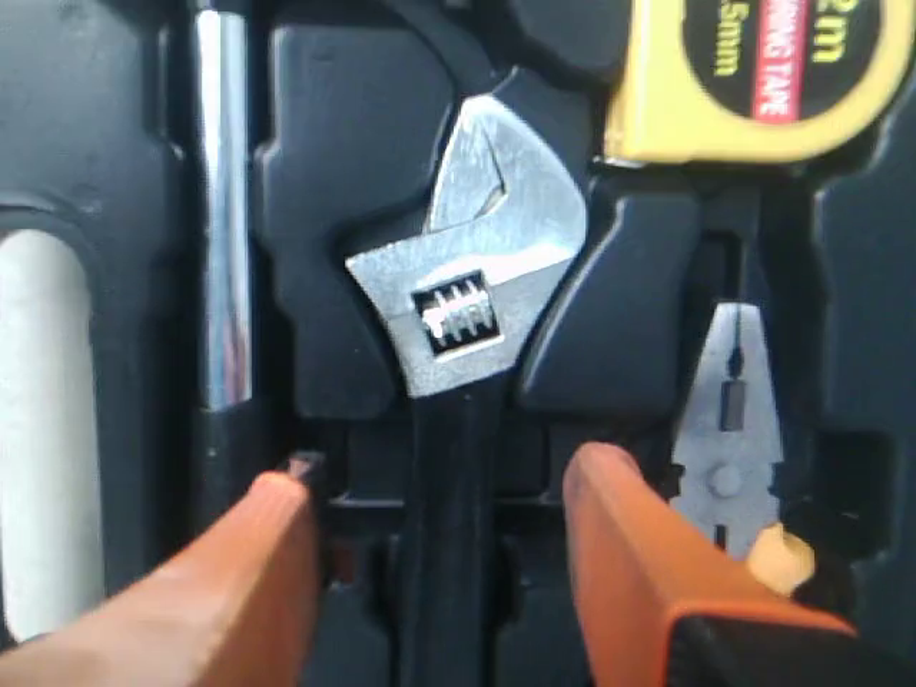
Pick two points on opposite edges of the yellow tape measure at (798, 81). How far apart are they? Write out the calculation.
Physical size: about 5.3 cm
Endpoints: (623, 81), (900, 81)
Size in pixels = 900 - 623 = 277 px
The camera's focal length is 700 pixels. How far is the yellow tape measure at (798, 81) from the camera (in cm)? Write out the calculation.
Distance = focal length * physical size / size in pixels = 700 * 5.3 / 277 = 13.4 cm
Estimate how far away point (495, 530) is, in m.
0.16
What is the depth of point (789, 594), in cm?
15.9
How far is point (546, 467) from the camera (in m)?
0.16
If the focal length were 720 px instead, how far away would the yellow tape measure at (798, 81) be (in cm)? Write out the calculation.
Distance = focal length * physical size / size in pixels = 720 * 5.3 / 277 = 13.8 cm
